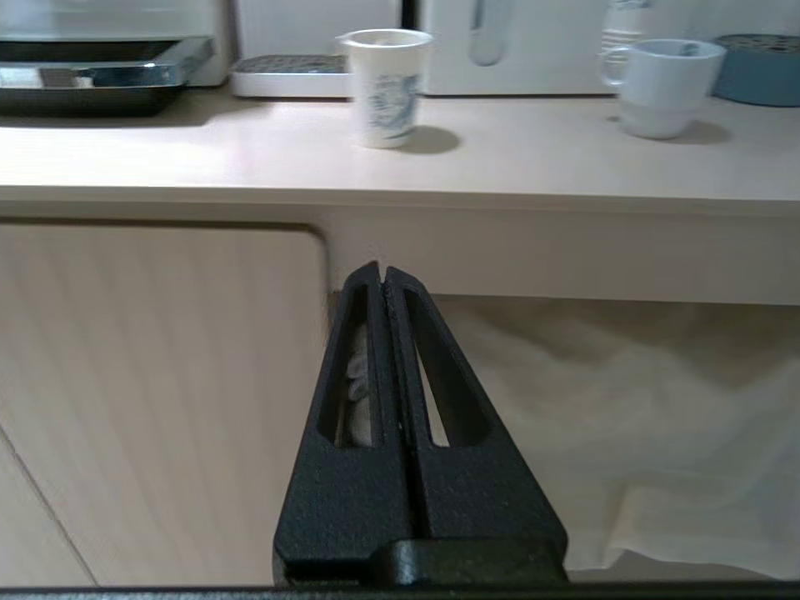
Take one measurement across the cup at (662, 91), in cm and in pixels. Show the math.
True size ≈ 9.7 cm
Opposite edges: (662, 39), (662, 138)
Apparent size = 138 - 39 = 99 px
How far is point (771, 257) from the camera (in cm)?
45.1
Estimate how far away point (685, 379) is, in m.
0.69
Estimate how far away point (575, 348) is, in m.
0.73
